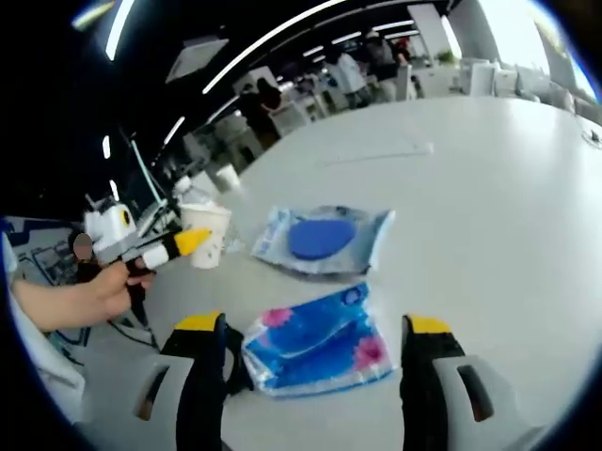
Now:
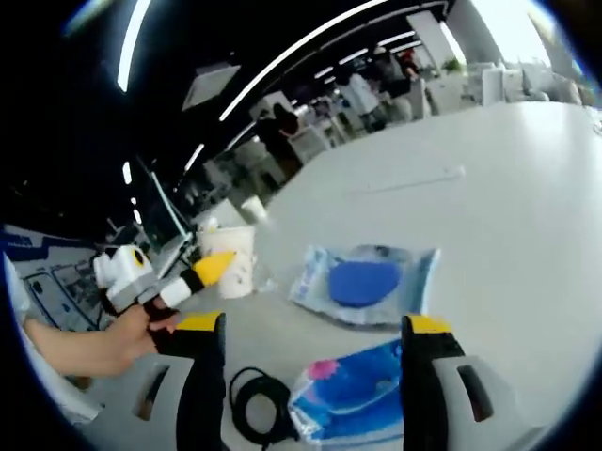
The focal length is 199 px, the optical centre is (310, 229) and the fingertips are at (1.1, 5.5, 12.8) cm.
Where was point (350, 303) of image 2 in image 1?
[306, 255]
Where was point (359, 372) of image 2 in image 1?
[310, 318]
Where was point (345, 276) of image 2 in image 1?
[305, 233]
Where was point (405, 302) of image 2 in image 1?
[357, 254]
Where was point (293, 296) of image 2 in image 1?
[255, 252]
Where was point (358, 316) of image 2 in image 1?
[312, 266]
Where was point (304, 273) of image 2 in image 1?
[266, 231]
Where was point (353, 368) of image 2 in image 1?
[305, 315]
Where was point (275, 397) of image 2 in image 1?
[234, 348]
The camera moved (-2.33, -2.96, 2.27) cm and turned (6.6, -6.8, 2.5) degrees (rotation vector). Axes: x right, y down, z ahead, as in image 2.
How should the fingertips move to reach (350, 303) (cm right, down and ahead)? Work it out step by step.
Same point in image 1: (306, 255)
Lens distortion: too large to triangulate
Depth by eye ≈ 24.1 cm
Right of the camera ≈ 5.2 cm
Down from the camera ≈ 9.5 cm
Offset = (right, down, depth) − fingertips = (5.2, 9.5, 24.1) − (1.1, 5.5, 12.8) = (4.1, 4.0, 11.3) cm
Is that point where the fingertips would close? no
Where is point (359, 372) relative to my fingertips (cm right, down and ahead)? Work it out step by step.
Same point in image 1: (310, 318)
Lens distortion: too large to triangulate
Depth by eye ≈ 16.3 cm
Right of the camera ≈ 5.2 cm
Down from the camera ≈ 14.9 cm
Offset = (right, down, depth) − fingertips = (5.2, 14.9, 16.3) − (1.1, 5.5, 12.8) = (4.1, 9.4, 3.5) cm
Is that point where the fingertips would close? no
